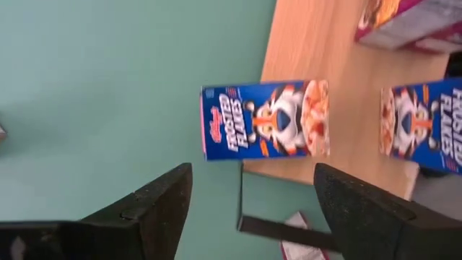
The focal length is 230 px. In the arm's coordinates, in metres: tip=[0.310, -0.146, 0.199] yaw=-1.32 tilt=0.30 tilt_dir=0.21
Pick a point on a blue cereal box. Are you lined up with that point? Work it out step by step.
Blue cereal box: pixel (265, 118)
Spot straight below the gripper: (242, 147)
Offset right in the picture: about 0.021 m
Offset up in the picture: about 0.027 m
Picture right, in the arm's axes = (cos(yaw), sin(yaw)) = (cos(-1.32), sin(-1.32)) = (0.248, -0.969)
Picture up, in the arm's axes = (-sin(yaw), cos(yaw)) = (0.969, 0.248)
Move = offset right * picture right + offset up * picture up = 0.021 * (0.248, -0.969) + 0.027 * (0.969, 0.248) = (0.031, -0.014) m
New position = tip + move = (0.310, -0.146) + (0.031, -0.014) = (0.341, -0.160) m
Distance to move = sqrt(0.031^2 + (-0.014)^2) = 0.034 m
Lined up (within 0.02 m)? 0.034 >= 0.02, so no
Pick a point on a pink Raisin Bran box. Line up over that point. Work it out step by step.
Pink Raisin Bran box: pixel (414, 24)
Spot straight below the gripper: (242, 147)
Offset right in the picture: about 0.140 m
Offset up in the picture: about 0.103 m
Picture right, in the arm's axes = (cos(yaw), sin(yaw)) = (cos(-1.32), sin(-1.32)) = (0.248, -0.969)
Picture up, in the arm's axes = (-sin(yaw), cos(yaw)) = (0.969, 0.248)
Move = offset right * picture right + offset up * picture up = 0.140 * (0.248, -0.969) + 0.103 * (0.969, 0.248) = (0.135, -0.110) m
New position = tip + move = (0.310, -0.146) + (0.135, -0.110) = (0.445, -0.256) m
Distance to move = sqrt(0.135^2 + (-0.110)^2) = 0.174 m
Already lined up (within 0.02 m)? 0.174 >= 0.02, so no
